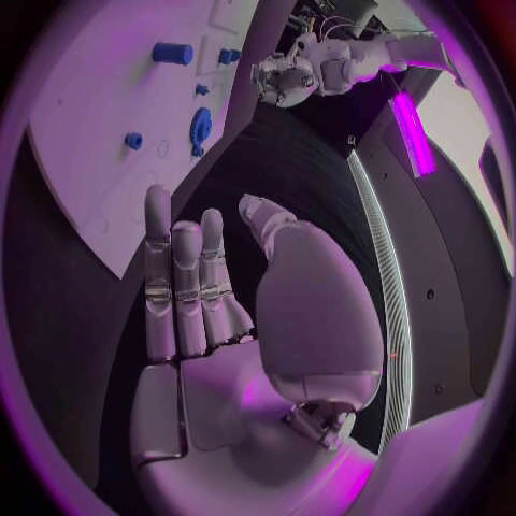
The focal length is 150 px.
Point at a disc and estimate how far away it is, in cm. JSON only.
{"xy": [200, 123], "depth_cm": 20.9}
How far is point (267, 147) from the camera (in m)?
1.331
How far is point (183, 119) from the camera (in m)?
0.175
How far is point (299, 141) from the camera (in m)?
1.631
